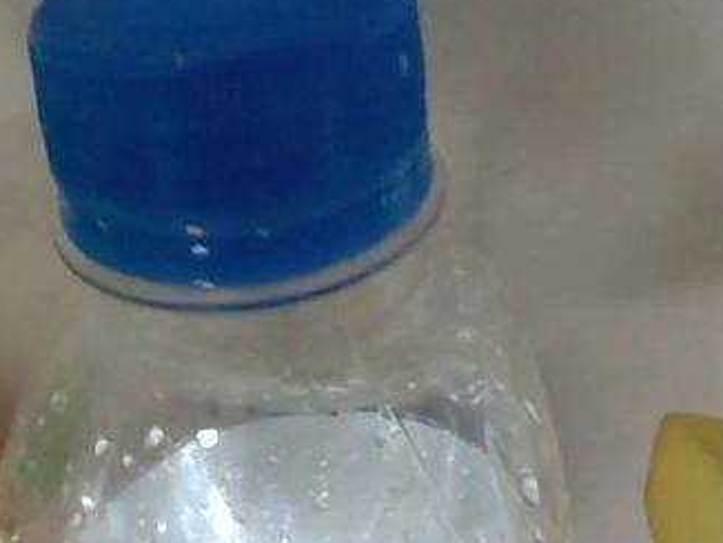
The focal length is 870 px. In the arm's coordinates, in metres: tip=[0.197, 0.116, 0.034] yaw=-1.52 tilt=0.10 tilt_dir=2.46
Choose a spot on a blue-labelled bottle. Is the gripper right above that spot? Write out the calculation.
Blue-labelled bottle: pixel (280, 464)
Spot straight below the gripper: (321, 455)
Offset right in the image ≈ -0.004 m
Offset up in the image ≈ 0.002 m
Image right, in the arm's axes = (cos(yaw), sin(yaw)) = (cos(-1.52), sin(-1.52)) = (0.051, -0.999)
Image up, in the arm's axes = (-sin(yaw), cos(yaw)) = (0.999, 0.051)
Move = offset right × image right + offset up × image up = -0.004 × (0.051, -0.999) + 0.002 × (0.999, 0.051) = (0.002, 0.004) m
Target = tip + move = (0.197, 0.116) + (0.002, 0.004) = (0.199, 0.120) m
Length of the move = √(0.002² + 0.004²) = 0.004 m
Lined up (within 0.02 m)? 0.004 < 0.02, so yes
